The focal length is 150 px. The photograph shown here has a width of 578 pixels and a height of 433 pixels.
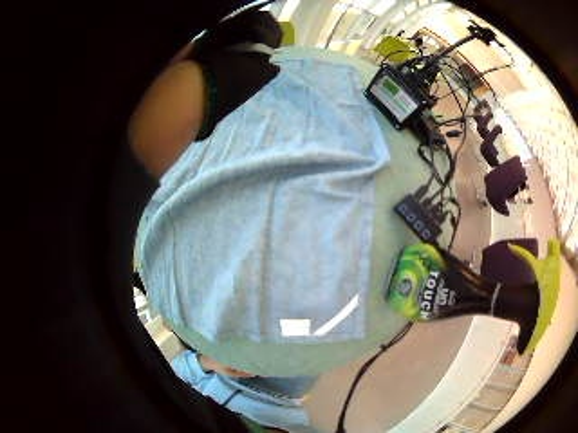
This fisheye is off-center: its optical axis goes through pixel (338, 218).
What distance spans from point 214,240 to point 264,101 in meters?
0.250

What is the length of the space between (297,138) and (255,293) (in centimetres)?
23.2

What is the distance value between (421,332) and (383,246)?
24.1 centimetres

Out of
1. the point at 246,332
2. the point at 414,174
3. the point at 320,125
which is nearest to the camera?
the point at 246,332

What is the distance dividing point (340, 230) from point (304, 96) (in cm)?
25.1

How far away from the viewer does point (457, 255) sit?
0.280m

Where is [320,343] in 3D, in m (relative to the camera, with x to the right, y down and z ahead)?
(-0.028, 0.191, 0.170)

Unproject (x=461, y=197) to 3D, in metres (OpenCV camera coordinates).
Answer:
(0.336, -0.057, 0.312)

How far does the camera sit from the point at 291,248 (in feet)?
0.591

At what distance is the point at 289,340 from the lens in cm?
15.9

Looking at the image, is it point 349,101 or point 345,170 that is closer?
point 345,170

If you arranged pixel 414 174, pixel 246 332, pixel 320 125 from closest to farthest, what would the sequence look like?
pixel 246 332 < pixel 320 125 < pixel 414 174

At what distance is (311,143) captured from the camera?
0.680ft

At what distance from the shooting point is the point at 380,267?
215 mm

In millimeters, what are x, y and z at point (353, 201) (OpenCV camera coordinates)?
(20, -24, 208)

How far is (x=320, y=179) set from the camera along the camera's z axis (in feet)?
0.614

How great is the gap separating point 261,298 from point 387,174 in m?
0.277

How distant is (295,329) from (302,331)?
0.035 ft

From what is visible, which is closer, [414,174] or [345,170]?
[345,170]

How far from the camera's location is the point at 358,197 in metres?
0.212

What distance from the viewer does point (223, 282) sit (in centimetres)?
14.5

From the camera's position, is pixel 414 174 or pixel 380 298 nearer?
pixel 380 298

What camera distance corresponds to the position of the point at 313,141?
0.685 ft
